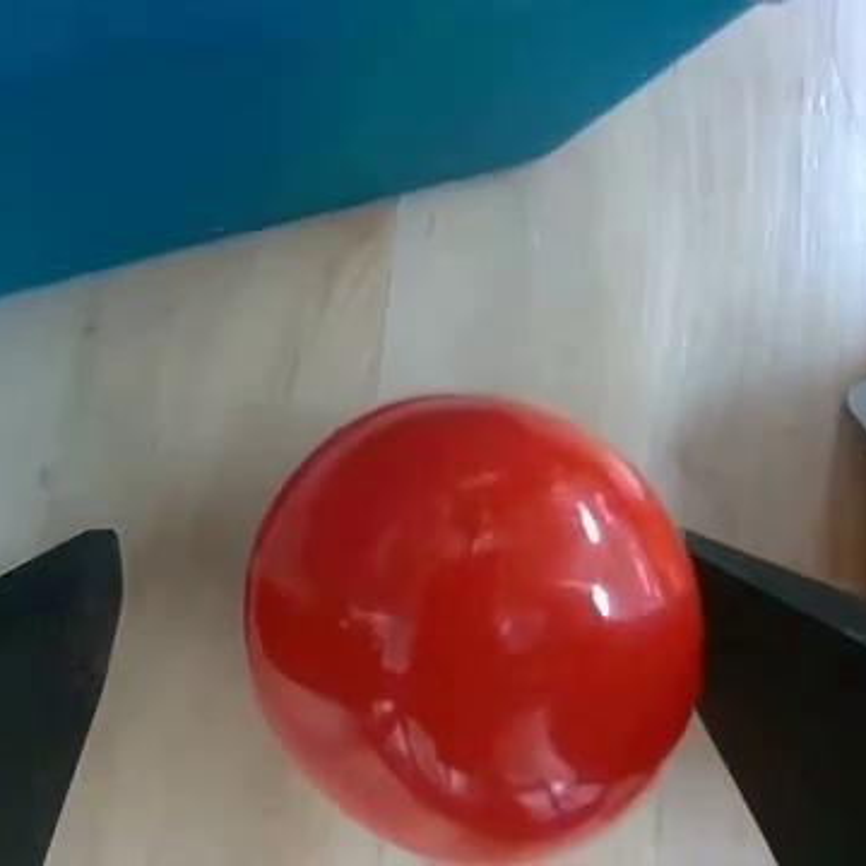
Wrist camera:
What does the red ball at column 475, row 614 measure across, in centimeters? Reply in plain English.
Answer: Roughly 5.1 cm.
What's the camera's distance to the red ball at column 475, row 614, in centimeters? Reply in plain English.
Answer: 7.9 cm from the camera.
